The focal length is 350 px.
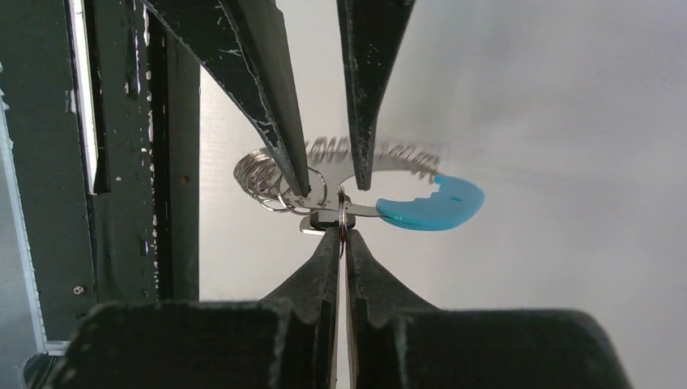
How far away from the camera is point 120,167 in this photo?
31.5 centimetres

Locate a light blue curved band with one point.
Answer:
(433, 207)

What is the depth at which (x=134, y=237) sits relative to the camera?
1.110 ft

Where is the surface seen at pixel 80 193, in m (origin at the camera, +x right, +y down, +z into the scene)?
(-0.246, -0.001, 0.319)

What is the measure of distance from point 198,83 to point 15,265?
263mm

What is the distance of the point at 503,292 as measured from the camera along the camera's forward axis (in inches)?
15.11

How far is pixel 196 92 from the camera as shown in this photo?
305mm

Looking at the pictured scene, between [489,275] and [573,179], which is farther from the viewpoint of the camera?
[489,275]

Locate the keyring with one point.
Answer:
(259,174)

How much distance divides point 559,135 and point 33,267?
527 millimetres

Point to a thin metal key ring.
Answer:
(343, 212)

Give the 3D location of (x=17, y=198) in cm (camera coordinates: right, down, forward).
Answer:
(-30.4, 0.3, 31.8)

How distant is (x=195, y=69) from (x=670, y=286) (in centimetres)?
54.8

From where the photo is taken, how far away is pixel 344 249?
0.121m

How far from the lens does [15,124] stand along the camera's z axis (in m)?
0.296

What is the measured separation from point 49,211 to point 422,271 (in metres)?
0.368

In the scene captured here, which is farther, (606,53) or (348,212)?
(606,53)

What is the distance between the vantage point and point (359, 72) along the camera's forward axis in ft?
0.304

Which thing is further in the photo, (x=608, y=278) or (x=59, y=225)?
(x=608, y=278)

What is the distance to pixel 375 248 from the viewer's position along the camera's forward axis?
35.7cm
